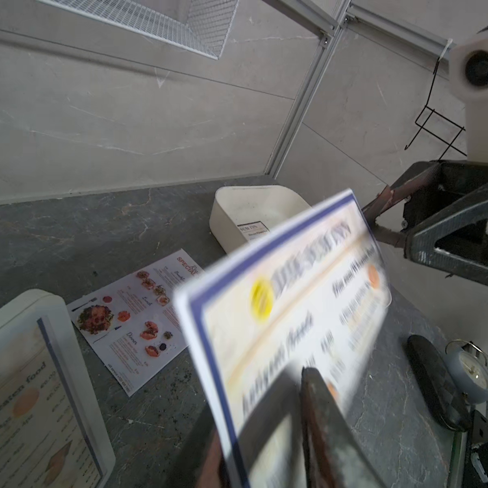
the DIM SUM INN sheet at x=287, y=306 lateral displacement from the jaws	0.7 centimeters to the right
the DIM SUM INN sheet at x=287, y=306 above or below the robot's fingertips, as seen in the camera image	above
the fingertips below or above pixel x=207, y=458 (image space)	above
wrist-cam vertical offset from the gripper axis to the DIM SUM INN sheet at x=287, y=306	2.1 centimeters up
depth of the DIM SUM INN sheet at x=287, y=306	9.9 centimeters
